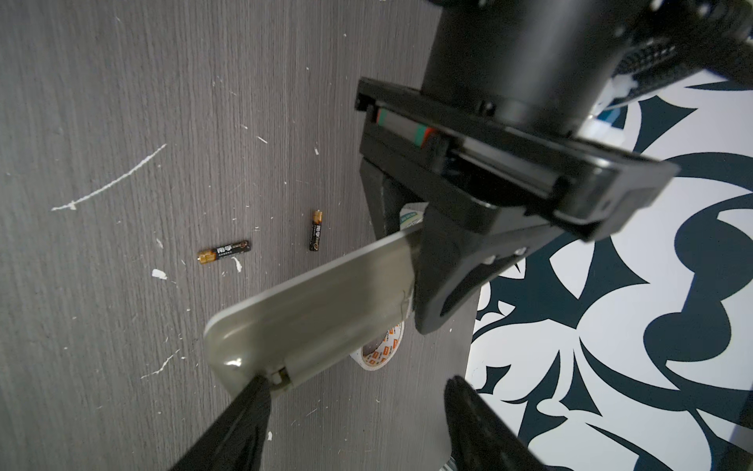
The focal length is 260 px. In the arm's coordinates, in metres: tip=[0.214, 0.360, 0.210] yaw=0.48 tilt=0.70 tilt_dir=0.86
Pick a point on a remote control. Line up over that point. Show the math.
Remote control: pixel (322, 301)
Spot straight below the gripper: (331, 364)
Offset right in the image ≈ -0.002 m
Offset up in the image ≈ 0.026 m
Image right, in the arm's axes = (cos(yaw), sin(yaw)) = (cos(0.48), sin(0.48)) = (0.887, 0.462)
Image up, in the arm's axes = (-sin(yaw), cos(yaw)) = (-0.462, 0.887)
Move = offset right × image right + offset up × image up = -0.002 × (0.887, 0.462) + 0.026 × (-0.462, 0.887) = (-0.014, 0.022) m
Goal = tip + move = (0.214, 0.360) + (-0.014, 0.022) = (0.200, 0.382) m
Distance to move = √((-0.014)² + 0.022²) = 0.026 m
Lined up already (within 0.02 m)? 0.026 ≥ 0.02, so no
